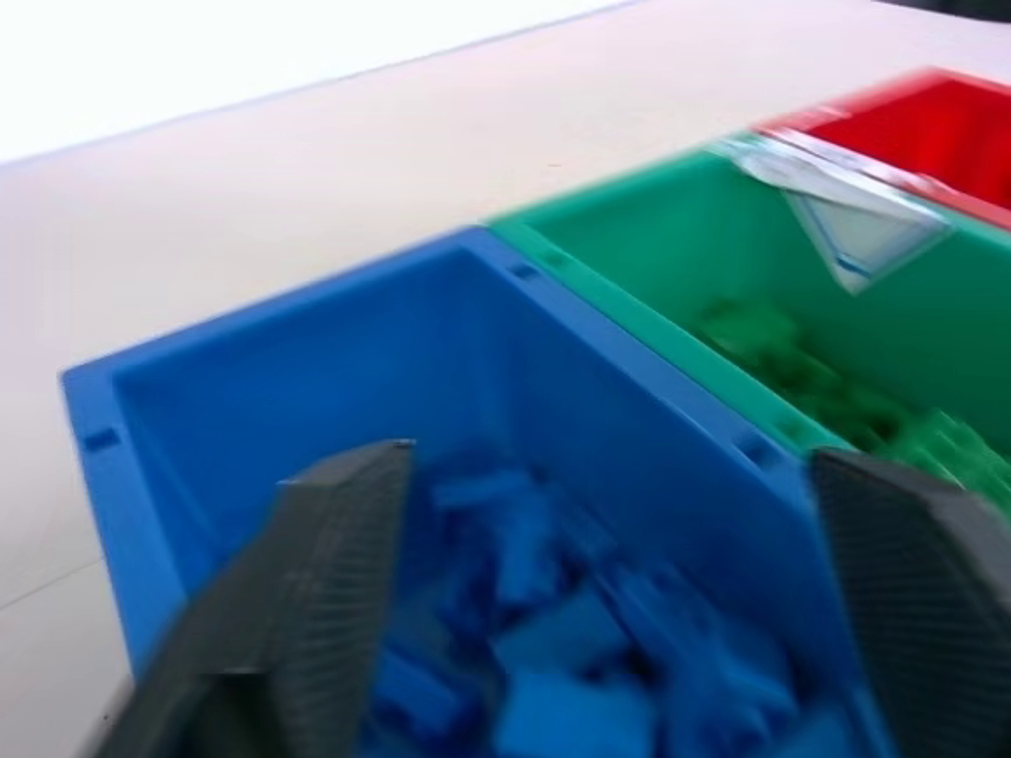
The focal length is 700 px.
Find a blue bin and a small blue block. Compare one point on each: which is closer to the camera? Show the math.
Blue bin: at (446, 346), depth ≈ 21.3 cm
Small blue block: at (564, 727), depth ≈ 15.1 cm
Compare the depths: 15.1 < 21.3
Closer to the camera: small blue block
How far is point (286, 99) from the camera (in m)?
0.529
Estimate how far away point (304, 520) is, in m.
0.072
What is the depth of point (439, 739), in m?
0.166
